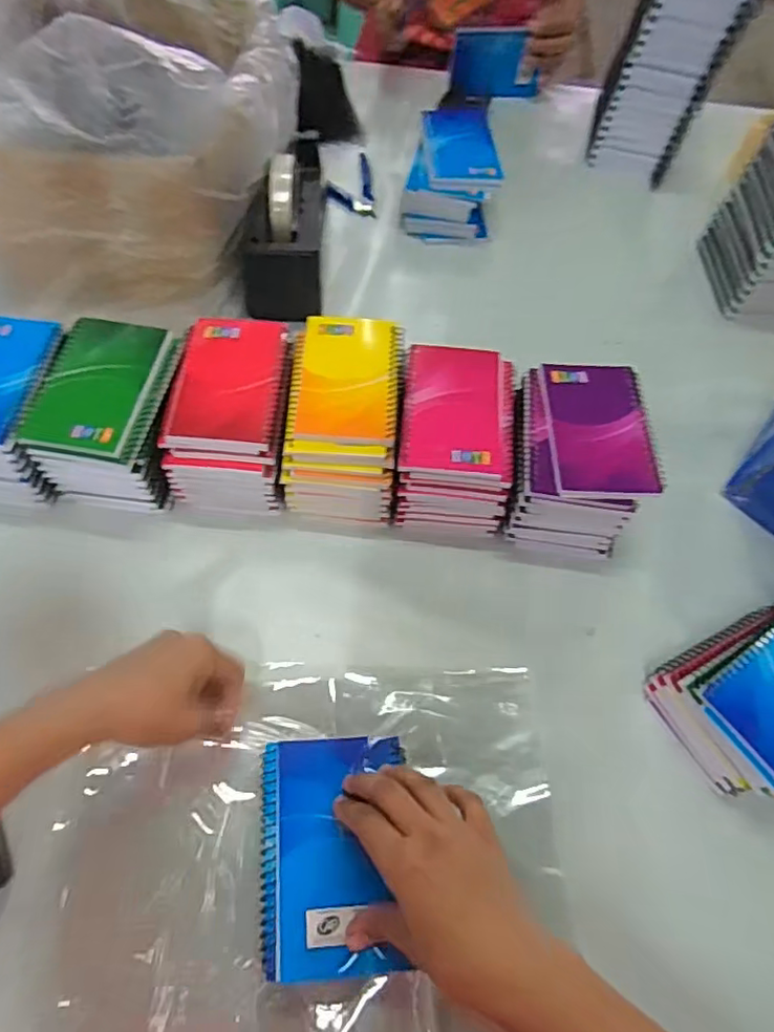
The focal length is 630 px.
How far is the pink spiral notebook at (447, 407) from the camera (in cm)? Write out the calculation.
Edges: (453, 347), (454, 481)
Actual size ≈ 11.0 cm
Apparent size = √((454 − 453)² + (481 − 347)²) = 134 px
Depth = focal length × actual size ÷ apparent size = 630 × 11.0 ÷ 134 = 51.7 cm
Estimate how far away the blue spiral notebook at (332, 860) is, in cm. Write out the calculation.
Edges: (325, 739), (333, 982)
Actual size ≈ 15.1 cm
Apparent size = √((333 − 325)² + (982 − 739)²) = 243 px
Depth = focal length × actual size ÷ apparent size = 630 × 15.1 ÷ 243 = 39.1 cm
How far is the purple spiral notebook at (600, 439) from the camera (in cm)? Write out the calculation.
Edges: (600, 365), (600, 498)
Actual size ≈ 10.7 cm
Apparent size = 498 − 365 = 133 px
Depth = focal length × actual size ÷ apparent size = 630 × 10.7 ÷ 133 = 50.7 cm
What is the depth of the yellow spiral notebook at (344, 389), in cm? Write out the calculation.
Edges: (344, 317), (344, 443)
Actual size ≈ 10.4 cm
Apparent size = 443 − 317 = 126 px
Depth = focal length × actual size ÷ apparent size = 630 × 10.4 ÷ 126 = 52.0 cm
